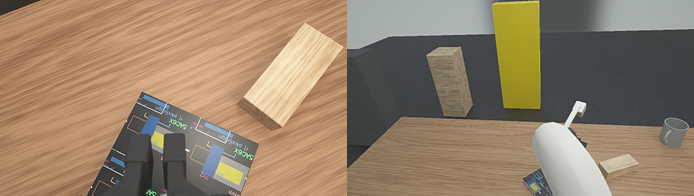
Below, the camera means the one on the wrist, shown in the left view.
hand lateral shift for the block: right 14.2 cm
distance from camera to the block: 25.3 cm
